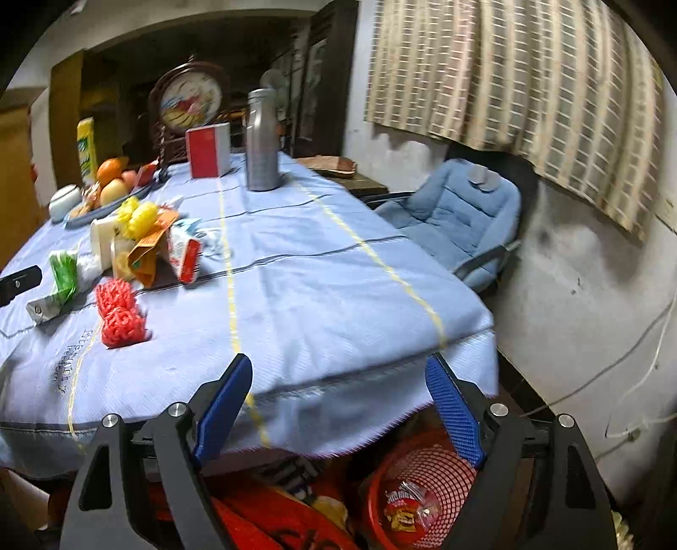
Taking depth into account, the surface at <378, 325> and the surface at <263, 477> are twenty-four centimetres apart.
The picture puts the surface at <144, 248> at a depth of twenty-one centimetres.
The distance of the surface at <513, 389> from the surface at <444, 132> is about one hundred twelve centimetres.
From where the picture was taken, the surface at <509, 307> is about ninety-one centimetres away.
